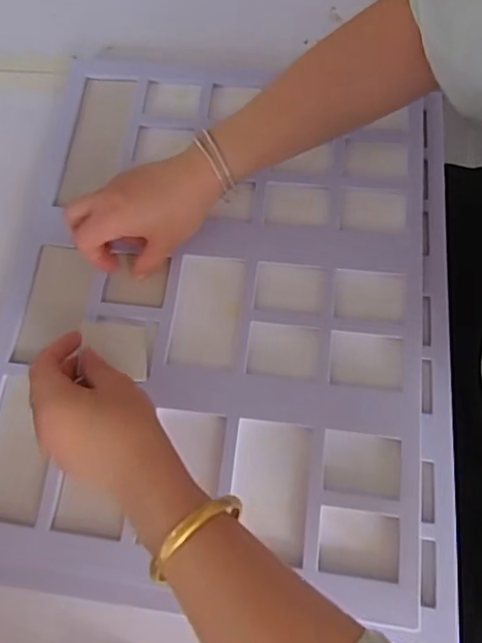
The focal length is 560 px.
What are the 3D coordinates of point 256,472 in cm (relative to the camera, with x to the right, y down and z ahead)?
(1.2, 10.4, 45.2)

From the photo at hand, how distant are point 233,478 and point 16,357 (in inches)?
7.91

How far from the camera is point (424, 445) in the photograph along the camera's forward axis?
0.455m

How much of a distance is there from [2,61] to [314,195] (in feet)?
1.212

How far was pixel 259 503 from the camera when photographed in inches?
17.65

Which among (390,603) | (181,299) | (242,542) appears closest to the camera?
(242,542)

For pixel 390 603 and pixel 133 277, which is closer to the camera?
pixel 390 603

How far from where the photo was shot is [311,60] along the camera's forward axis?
35.6 centimetres

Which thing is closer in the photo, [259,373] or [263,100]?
[263,100]

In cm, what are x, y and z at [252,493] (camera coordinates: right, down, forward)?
(0.9, 11.7, 44.9)

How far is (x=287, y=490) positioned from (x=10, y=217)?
34.8 centimetres

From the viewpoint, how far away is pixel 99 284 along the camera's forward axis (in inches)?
18.98

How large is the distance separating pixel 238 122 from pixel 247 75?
0.495 ft

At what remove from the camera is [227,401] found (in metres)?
0.462

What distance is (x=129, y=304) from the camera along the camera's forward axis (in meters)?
0.481

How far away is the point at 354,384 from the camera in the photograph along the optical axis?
455 mm

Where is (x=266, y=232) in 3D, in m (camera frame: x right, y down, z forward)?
(0.022, -0.079, 0.480)

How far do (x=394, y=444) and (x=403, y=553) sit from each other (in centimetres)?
6.9

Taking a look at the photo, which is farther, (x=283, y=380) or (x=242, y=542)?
(x=283, y=380)

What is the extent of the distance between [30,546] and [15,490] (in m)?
0.040

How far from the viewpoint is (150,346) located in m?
0.476

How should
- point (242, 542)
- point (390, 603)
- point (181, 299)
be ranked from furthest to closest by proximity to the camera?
1. point (181, 299)
2. point (390, 603)
3. point (242, 542)

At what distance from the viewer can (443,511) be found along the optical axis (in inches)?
17.80
